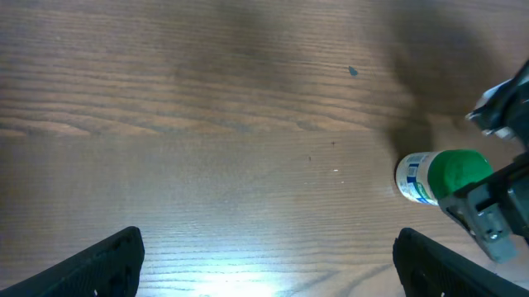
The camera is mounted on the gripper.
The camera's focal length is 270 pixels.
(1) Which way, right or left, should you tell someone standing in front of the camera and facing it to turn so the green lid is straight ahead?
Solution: left
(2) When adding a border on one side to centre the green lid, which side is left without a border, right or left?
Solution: left
